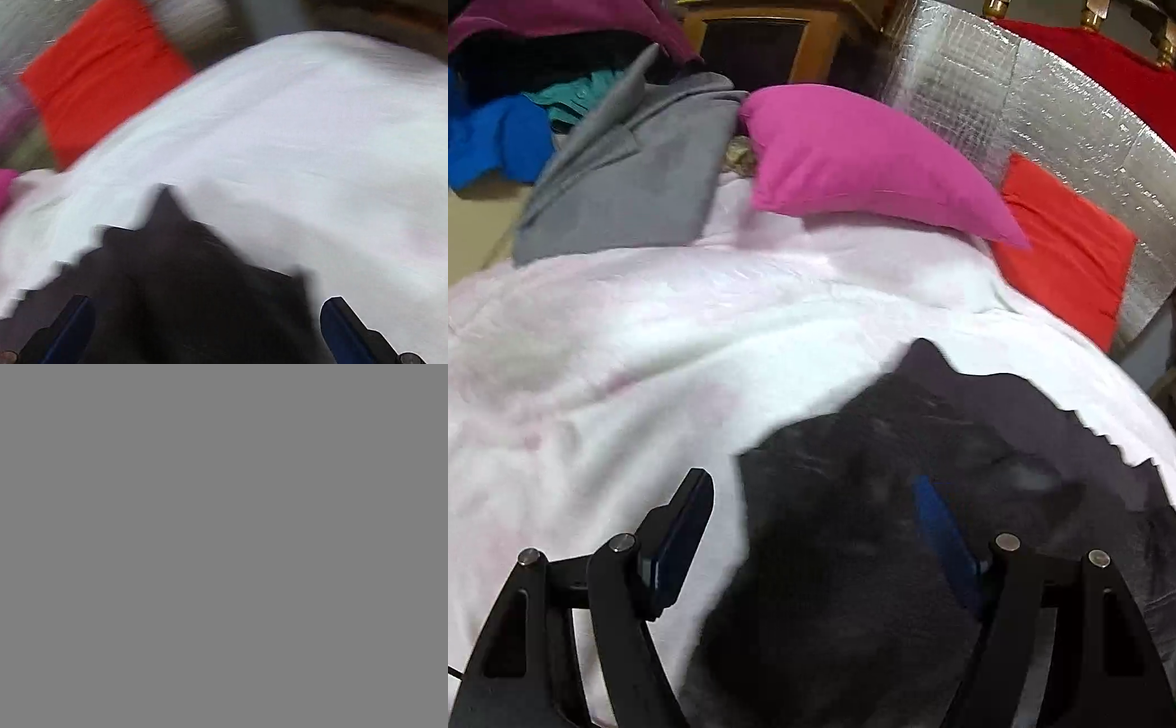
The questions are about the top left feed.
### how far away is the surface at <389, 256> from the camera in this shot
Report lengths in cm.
Estimated at 18.4 centimetres.

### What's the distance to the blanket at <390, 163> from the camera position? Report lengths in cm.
It's roughly 23.3 centimetres from the lens.

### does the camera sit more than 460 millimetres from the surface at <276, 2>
Yes.

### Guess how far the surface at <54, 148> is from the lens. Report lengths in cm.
Estimated at 65.1 centimetres.

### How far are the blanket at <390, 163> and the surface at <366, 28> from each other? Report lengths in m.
Around 0.628 metres.

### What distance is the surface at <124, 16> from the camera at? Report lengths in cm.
Looks like 63.8 centimetres.

